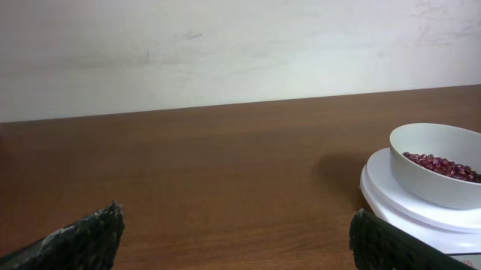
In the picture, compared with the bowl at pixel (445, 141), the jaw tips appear lower.
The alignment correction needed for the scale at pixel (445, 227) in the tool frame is 21.3 centimetres to the right and 12.5 centimetres down.
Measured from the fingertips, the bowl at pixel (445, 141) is 34.8 centimetres away.
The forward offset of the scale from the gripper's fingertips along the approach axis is 11.3 centimetres.
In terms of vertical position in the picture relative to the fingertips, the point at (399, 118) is further up.
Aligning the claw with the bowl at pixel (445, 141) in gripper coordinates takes 26.8 centimetres to the right and 7.4 centimetres down.
